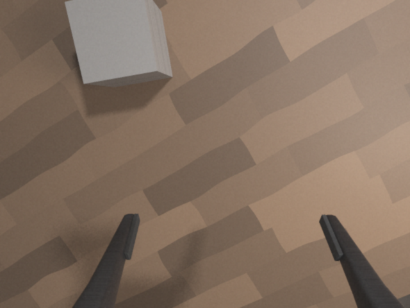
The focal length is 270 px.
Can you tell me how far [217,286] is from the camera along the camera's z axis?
29.4 centimetres

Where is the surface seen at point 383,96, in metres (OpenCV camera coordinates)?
(0.161, -0.051, 0.242)

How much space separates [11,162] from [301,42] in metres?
0.313

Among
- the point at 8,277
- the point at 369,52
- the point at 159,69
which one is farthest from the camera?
the point at 8,277

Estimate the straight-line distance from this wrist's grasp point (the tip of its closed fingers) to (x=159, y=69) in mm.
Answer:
136

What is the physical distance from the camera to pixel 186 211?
28.0 cm

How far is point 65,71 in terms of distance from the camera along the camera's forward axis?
0.261 metres

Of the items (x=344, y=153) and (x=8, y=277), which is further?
(x=8, y=277)

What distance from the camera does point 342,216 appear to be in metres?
0.267

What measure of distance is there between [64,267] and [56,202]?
79 millimetres

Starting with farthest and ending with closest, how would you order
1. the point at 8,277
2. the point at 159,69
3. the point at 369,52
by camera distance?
the point at 8,277 → the point at 369,52 → the point at 159,69

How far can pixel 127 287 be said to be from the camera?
0.304 m

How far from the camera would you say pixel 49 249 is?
0.992 ft

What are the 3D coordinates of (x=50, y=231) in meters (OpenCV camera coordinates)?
(-0.171, 0.085, 0.298)

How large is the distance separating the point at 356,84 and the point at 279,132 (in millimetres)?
79

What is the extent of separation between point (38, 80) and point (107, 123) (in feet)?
0.259

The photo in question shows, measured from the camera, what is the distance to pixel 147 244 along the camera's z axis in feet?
0.955

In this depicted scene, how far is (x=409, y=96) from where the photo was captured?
0.787ft

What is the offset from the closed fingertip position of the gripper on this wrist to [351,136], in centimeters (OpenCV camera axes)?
(12.7, -4.3, 13.6)

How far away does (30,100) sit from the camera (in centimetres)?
27.0

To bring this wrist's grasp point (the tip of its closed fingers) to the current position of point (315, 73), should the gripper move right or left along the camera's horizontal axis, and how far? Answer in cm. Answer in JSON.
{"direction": "right", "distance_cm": 8.9}

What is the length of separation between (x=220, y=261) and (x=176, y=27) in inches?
9.40

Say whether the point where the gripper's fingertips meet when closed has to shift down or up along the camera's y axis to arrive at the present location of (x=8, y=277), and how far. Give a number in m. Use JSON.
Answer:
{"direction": "down", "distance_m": 0.117}

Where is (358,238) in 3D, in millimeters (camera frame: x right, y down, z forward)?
(154, 85, 270)

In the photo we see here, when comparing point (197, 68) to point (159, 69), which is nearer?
point (159, 69)

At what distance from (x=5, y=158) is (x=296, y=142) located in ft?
0.985
